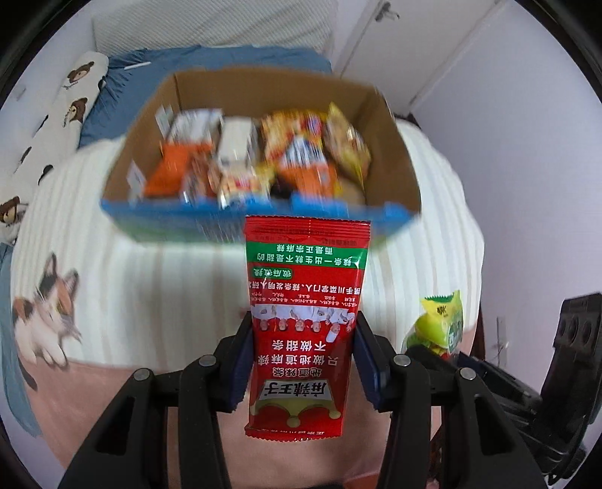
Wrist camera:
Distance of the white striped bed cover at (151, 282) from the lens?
24.3 cm.
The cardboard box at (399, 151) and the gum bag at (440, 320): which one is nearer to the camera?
Looks like the gum bag.
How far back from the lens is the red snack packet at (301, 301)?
Estimated at 9.9 cm.
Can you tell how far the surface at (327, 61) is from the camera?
The surface at (327, 61) sits about 99.2 cm away.
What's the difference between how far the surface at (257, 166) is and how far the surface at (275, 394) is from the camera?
My estimate is 20.2 cm.
